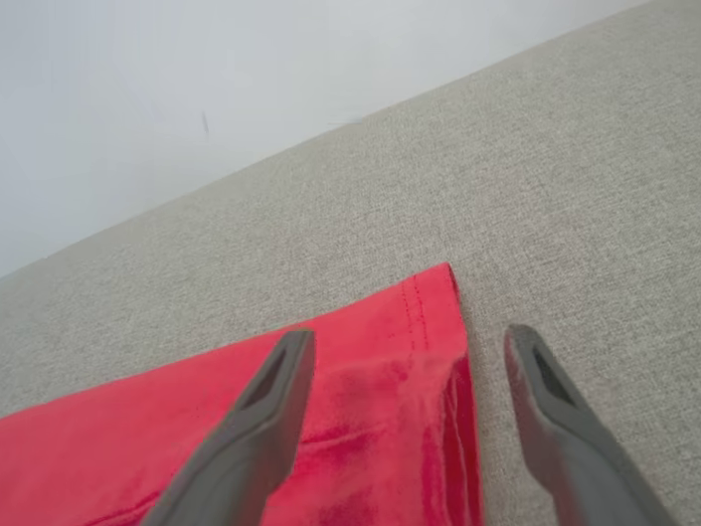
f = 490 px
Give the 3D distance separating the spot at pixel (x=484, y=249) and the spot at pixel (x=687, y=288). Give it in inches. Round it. about 3 inches
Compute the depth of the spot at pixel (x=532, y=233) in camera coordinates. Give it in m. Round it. about 0.18 meters
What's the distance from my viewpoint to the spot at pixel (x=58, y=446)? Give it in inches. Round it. about 8 inches
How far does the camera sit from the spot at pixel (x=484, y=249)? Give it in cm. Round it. about 19 centimeters
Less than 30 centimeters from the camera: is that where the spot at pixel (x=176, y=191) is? no
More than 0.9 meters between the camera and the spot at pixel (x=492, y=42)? no
